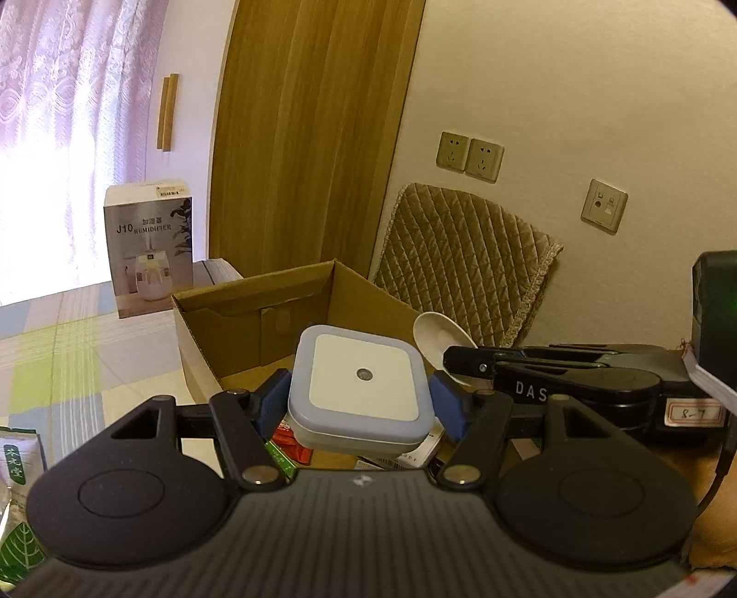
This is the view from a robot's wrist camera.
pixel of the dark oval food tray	Not visible
wood-grain panel position in the image	(313, 138)
humidifier box pixel	(149, 251)
the checked tablecloth at (69, 350) z-depth	34 centimeters
range pixel (572, 356) to the quilted cushion at (465, 262)	57 centimeters
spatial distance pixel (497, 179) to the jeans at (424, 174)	Not found
